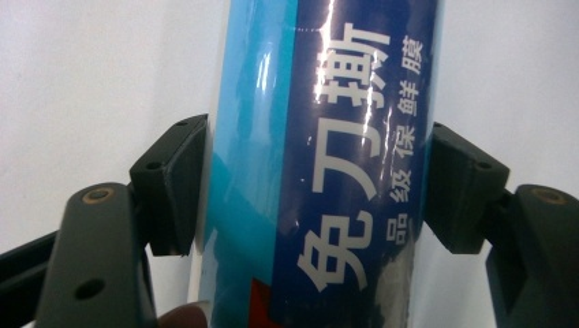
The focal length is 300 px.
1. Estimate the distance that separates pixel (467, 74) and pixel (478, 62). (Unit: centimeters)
0.8 centimeters
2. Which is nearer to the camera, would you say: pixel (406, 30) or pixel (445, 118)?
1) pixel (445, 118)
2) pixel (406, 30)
2
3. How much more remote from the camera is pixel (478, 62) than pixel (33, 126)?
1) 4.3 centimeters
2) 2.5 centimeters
2
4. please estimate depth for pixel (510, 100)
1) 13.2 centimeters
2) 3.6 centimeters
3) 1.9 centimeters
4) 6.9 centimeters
1
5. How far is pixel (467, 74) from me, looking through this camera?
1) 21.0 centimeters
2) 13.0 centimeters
2
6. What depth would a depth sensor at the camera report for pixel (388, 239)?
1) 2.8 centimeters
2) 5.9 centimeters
2
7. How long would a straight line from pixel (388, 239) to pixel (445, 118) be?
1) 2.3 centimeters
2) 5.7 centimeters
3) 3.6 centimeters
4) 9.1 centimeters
4
